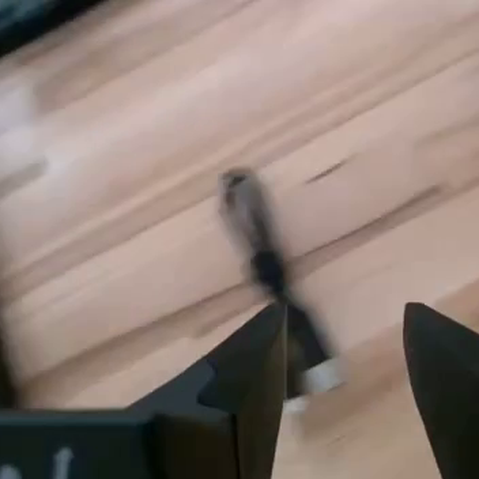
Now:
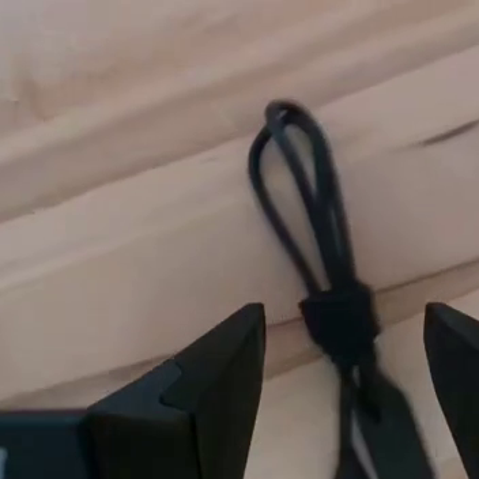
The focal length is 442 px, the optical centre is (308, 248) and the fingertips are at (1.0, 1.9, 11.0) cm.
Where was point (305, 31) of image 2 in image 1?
[253, 134]
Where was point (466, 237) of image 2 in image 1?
[342, 223]
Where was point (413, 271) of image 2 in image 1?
[315, 244]
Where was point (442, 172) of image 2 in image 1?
[325, 192]
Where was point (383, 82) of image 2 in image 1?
[292, 152]
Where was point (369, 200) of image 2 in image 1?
[288, 211]
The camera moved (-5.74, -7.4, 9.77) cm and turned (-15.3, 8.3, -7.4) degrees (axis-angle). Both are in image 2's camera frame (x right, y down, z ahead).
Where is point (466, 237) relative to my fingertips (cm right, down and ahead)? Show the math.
Same point in image 1: (342, 223)
Lens distortion: small
With the camera's turn undone = (342, 223) rotated by (15.3, -8.3, 7.4) degrees = (289, 101)
Disparity in x = 289 - 466 = -177 px
Pixels from centre = 289 - 308 = -19 px
Depth = (focal length * move right - pixels from centre * move ahead) / disparity = (442 * (-5.74) - (-19) * 9.77) / (-177) = (-2537.08 - (-185.63)) / (-177) = -2351.45 / (-177) = 13.3 cm
Right of the camera = (x - centre x) * depth / focal length = (466 - 308) * 13.3 / 442 = 4.8 cm
Down from the camera = (y - centre y) * depth / focal length = (237 - 248) * 13.3 / 442 = -0.3 cm
Offset = (right, down, depth) - fingertips = (4.8, -0.3, 13.3) - (1.0, 1.9, 11.0) = (3.8, -2.2, 2.3) cm
Between the fingers? no
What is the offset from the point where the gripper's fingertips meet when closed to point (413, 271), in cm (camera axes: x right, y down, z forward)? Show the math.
Same point in image 1: (315, 244)
Lens distortion: small
With the camera's turn undone = (315, 244) rotated by (15.3, -8.3, 7.4) degrees = (258, 119)
Disparity in x = 258 - 413 = -155 px
Pixels from centre = 258 - 308 = -50 px
Depth = (focal length * move right - pixels from centre * move ahead) / disparity = (442 * (-5.74) - (-50) * 9.77) / (-155) = (-2537.08 - (-488.5)) / (-155) = -2048.58 / (-155) = 13.2 cm
Right of the camera = (x - centre x) * depth / focal length = (413 - 308) * 13.2 / 442 = 3.1 cm
Down from the camera = (y - centre y) * depth / focal length = (271 - 248) * 13.2 / 442 = 0.7 cm
Offset = (right, down, depth) - fingertips = (3.1, 0.7, 13.2) - (1.0, 1.9, 11.0) = (2.1, -1.2, 2.2) cm
Between the fingers? no
